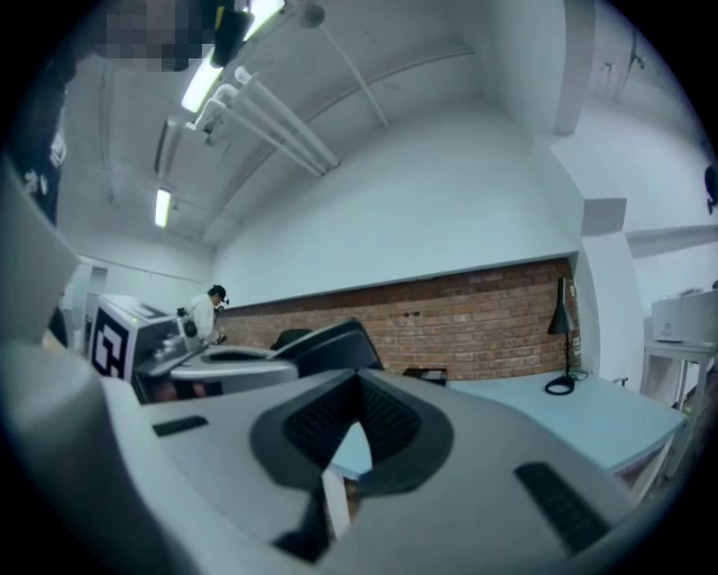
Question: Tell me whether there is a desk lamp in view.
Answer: Yes, there is a desk lamp in view.

Question: whats closer to the camera the spot at column 287, row 212 or the brick wall at column 471, row 332
Answer: the brick wall at column 471, row 332

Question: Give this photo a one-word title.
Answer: Workshop

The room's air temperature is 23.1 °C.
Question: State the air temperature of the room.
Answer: 23.1 °C

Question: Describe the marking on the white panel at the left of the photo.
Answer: A bold black-and-white square marker

